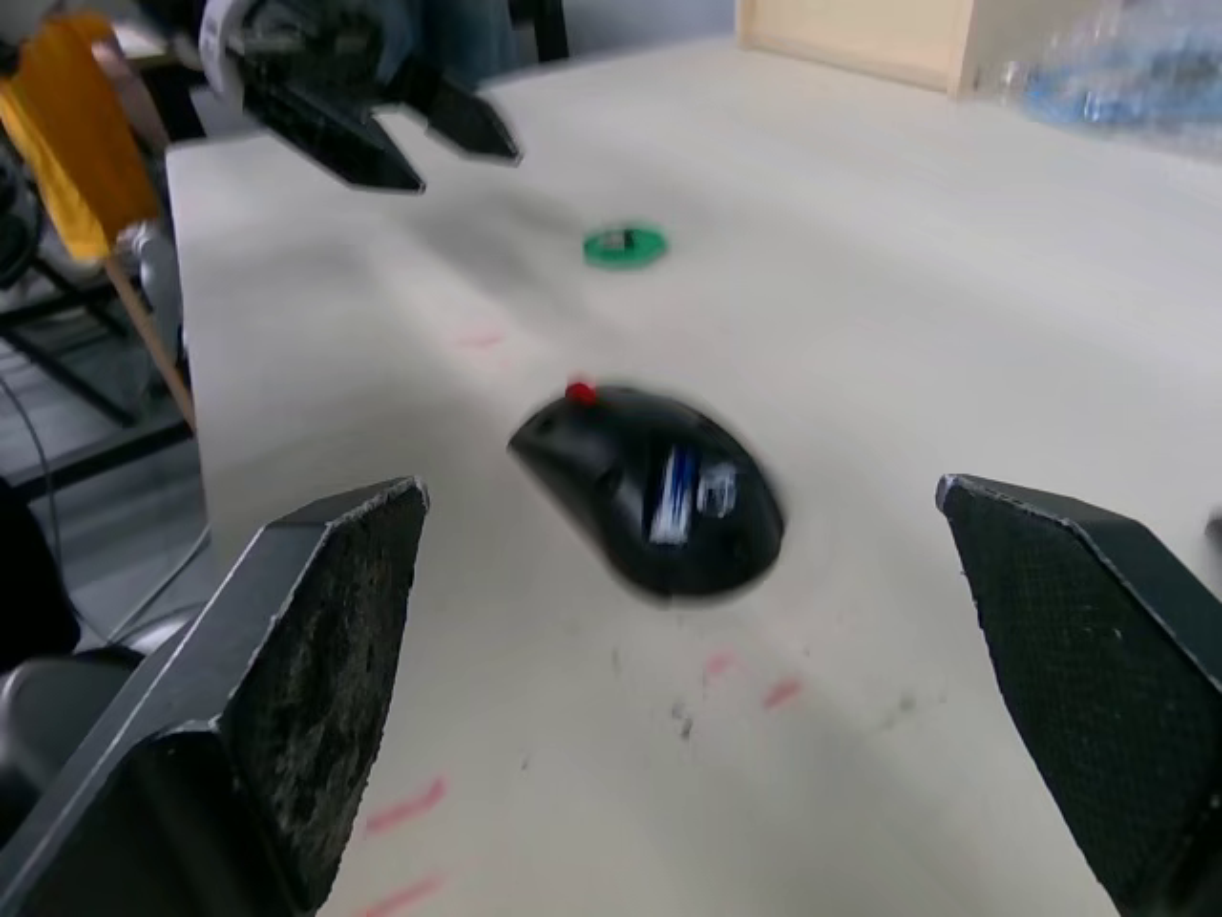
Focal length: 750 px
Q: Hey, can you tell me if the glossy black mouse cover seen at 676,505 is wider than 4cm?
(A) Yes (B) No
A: A
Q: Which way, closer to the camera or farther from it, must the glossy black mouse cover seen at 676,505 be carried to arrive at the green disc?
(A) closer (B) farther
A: B
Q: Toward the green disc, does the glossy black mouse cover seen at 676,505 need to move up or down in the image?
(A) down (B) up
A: B
